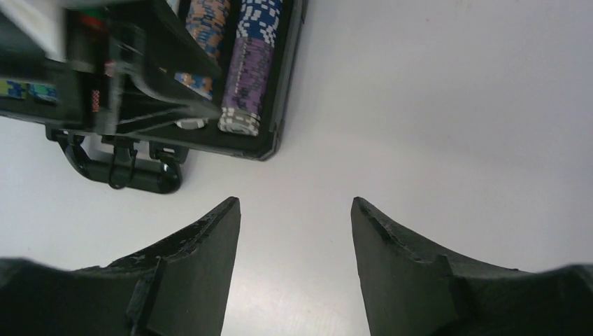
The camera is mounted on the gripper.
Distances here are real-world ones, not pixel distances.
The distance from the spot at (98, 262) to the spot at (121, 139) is 15.5 cm.
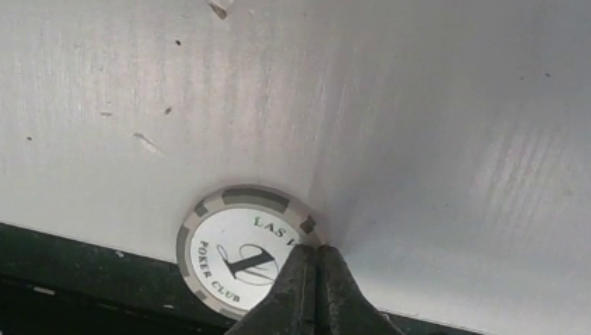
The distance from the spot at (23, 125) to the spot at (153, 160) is 3.4 cm.
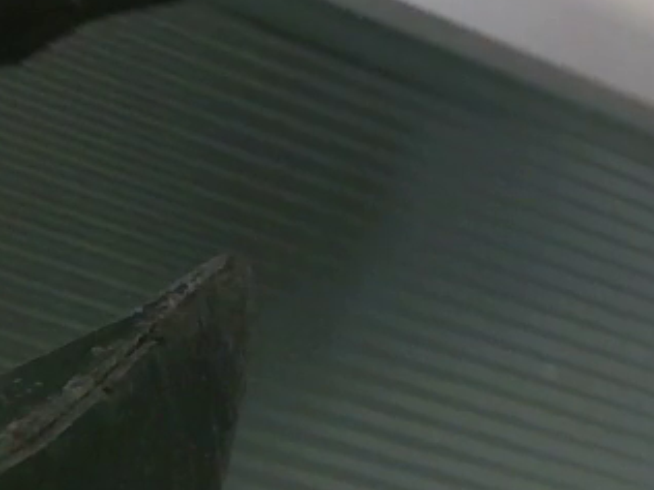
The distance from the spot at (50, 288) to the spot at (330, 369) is 6.7 cm.
